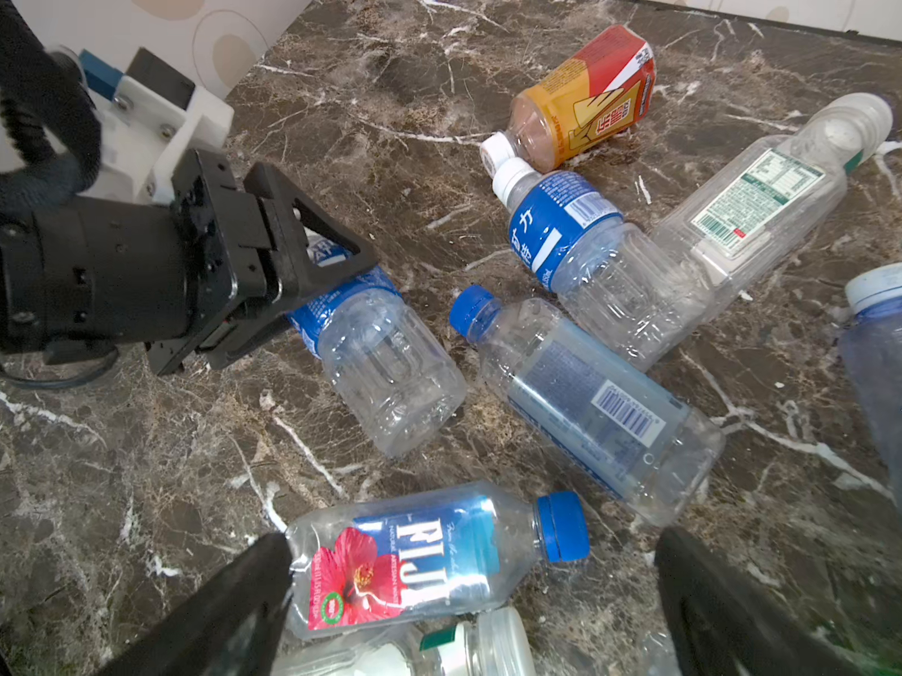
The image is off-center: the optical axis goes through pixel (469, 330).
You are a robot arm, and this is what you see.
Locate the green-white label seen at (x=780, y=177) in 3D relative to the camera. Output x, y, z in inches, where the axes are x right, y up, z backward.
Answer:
6.7, 3.2, -8.3
